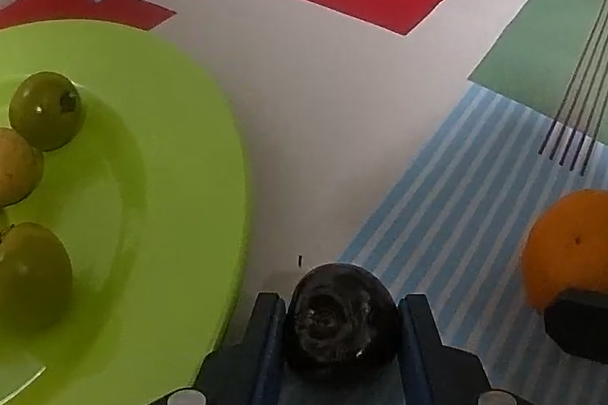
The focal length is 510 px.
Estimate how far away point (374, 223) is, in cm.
15.7
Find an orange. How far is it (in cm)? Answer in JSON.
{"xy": [595, 240], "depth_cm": 11.2}
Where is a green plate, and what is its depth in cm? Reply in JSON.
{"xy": [143, 199], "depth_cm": 14.6}
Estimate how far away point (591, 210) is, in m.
0.12
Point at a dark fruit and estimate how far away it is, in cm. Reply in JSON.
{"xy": [344, 321], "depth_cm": 10.8}
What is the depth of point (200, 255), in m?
0.13
